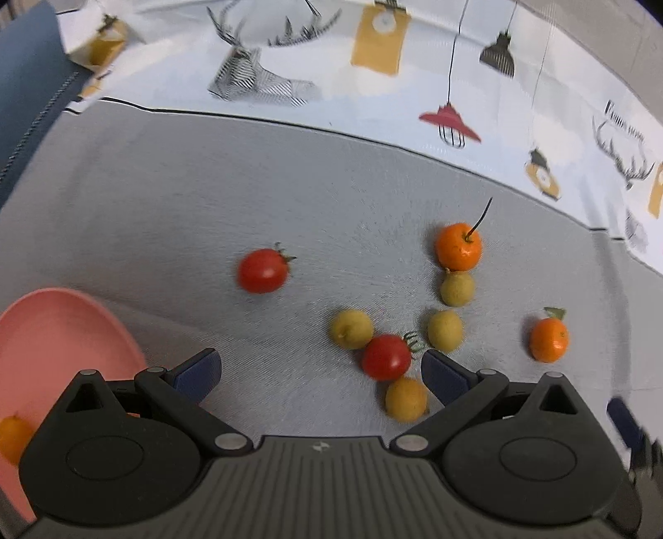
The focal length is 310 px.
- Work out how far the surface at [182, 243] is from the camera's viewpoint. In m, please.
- Roughly 0.216 m.
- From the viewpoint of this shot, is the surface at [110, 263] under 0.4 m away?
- Yes.
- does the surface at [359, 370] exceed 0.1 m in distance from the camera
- Yes.
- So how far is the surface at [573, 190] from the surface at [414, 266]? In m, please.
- Roughly 0.293 m.
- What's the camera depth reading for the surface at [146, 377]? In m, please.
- Roughly 0.084 m.
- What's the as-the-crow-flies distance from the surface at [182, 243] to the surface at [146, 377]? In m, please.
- Roughly 0.152 m.
